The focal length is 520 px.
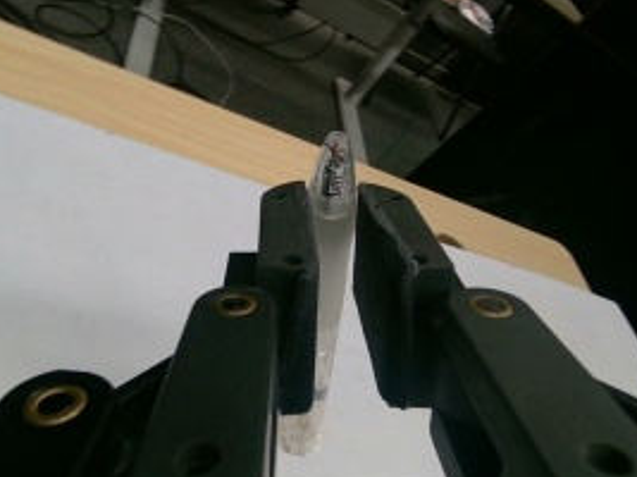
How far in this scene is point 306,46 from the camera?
78.37 inches

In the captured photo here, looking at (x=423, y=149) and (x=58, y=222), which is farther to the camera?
(x=423, y=149)

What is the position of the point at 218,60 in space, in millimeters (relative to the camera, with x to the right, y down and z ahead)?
(-318, -562, 1609)

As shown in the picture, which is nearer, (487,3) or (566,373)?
(566,373)

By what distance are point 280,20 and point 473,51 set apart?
742 millimetres

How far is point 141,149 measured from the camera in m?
0.342

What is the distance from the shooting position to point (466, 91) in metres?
2.295

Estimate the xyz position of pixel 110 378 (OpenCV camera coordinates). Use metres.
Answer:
(-0.100, 0.067, 0.247)

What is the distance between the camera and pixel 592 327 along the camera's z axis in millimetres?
561

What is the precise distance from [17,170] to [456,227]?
0.426m

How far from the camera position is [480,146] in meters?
1.439

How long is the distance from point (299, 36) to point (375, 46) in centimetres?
40.3

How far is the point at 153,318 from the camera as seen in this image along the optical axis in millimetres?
278

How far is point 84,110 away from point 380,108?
5.841 feet

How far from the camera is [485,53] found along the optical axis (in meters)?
1.919

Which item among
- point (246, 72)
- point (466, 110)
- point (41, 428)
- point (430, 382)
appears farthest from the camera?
point (466, 110)

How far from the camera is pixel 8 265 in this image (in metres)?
0.248

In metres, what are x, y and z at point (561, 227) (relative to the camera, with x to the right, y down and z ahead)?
(0.586, -0.027, 1.272)

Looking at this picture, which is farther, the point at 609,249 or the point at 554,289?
the point at 609,249

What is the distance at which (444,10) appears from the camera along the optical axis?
188.6cm

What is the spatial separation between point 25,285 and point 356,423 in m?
0.201

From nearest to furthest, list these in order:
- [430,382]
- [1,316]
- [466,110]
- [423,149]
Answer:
[430,382] < [1,316] < [423,149] < [466,110]

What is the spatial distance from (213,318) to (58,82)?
357mm
